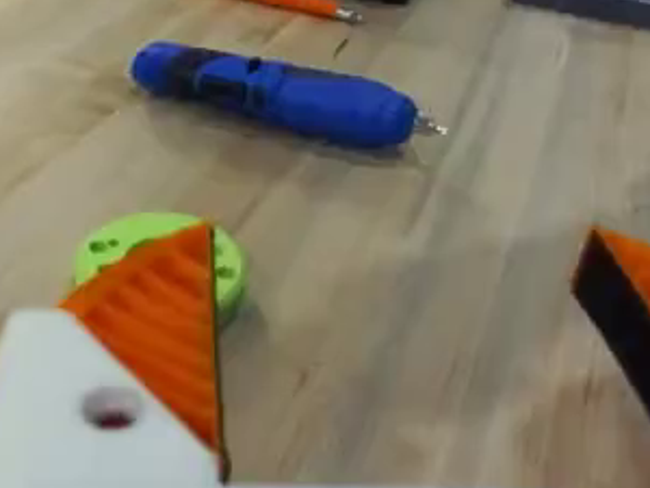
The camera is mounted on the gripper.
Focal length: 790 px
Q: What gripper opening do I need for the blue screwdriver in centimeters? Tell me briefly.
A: Around 4.2cm, I'd say.
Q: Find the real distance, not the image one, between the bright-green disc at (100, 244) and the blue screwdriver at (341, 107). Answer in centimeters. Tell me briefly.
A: Approximately 20.1cm.
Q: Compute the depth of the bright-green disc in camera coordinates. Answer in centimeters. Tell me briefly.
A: Roughly 42.0cm.
